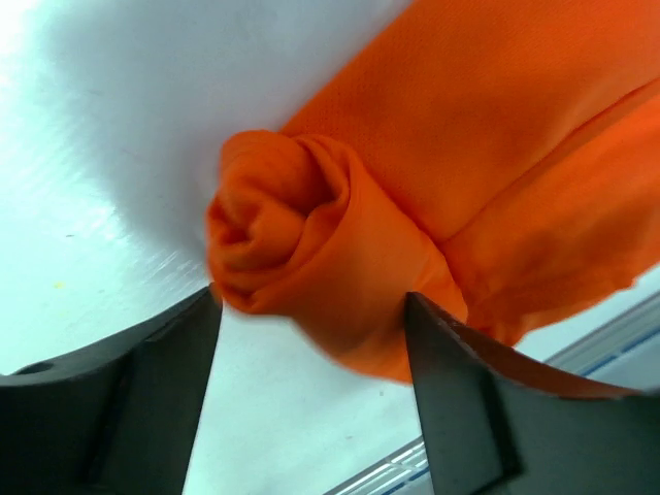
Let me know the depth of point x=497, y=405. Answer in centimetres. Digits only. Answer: 6.8
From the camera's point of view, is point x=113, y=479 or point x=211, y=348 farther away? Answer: point x=211, y=348
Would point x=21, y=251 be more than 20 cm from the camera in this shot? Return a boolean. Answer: false
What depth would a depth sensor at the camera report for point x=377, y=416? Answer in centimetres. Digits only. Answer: 29.7
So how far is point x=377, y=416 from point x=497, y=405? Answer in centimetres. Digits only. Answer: 24.9
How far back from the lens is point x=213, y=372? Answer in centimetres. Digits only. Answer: 20.1
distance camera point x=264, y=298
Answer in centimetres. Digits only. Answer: 12.1
